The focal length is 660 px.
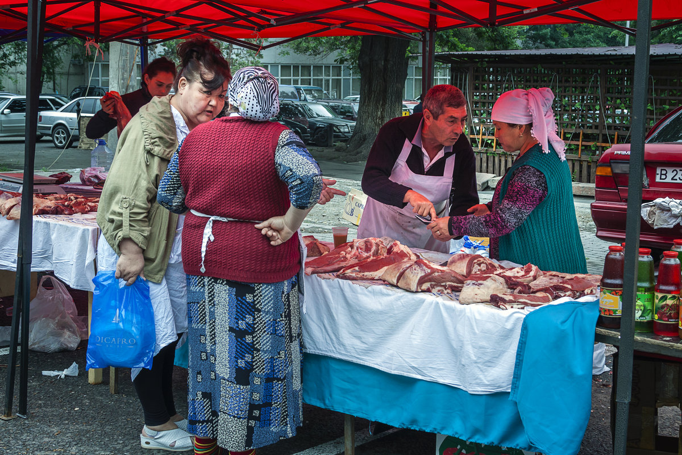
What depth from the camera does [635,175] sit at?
2.23 metres

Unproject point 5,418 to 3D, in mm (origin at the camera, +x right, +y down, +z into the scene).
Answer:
(-1847, 1049, 3613)

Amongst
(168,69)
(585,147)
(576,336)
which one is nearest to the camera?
(576,336)

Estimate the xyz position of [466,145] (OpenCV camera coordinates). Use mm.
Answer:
(757, -494, 3949)

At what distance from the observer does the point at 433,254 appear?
11.7 feet

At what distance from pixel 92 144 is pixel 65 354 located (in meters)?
16.9

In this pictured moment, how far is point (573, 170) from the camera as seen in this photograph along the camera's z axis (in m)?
13.0

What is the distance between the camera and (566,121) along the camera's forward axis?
13.2 metres

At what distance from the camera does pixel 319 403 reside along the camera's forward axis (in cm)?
309

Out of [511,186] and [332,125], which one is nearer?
[511,186]

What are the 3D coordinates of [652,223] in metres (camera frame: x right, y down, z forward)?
(2.50, -0.03, 5.27)

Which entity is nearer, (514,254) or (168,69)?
(514,254)

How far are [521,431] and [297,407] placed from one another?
924mm

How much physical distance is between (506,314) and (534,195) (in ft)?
2.19

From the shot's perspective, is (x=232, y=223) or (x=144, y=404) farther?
(x=144, y=404)

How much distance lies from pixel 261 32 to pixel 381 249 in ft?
11.0

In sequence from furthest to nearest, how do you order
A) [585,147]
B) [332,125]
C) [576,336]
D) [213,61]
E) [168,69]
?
[332,125] → [585,147] → [168,69] → [213,61] → [576,336]

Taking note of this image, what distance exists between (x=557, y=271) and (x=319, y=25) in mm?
3354

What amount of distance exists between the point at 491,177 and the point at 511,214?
1024 centimetres

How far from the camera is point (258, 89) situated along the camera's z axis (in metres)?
2.50

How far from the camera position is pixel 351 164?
16.6 metres

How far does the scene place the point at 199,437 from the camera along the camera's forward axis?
2.87m

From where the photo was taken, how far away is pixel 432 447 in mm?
3395
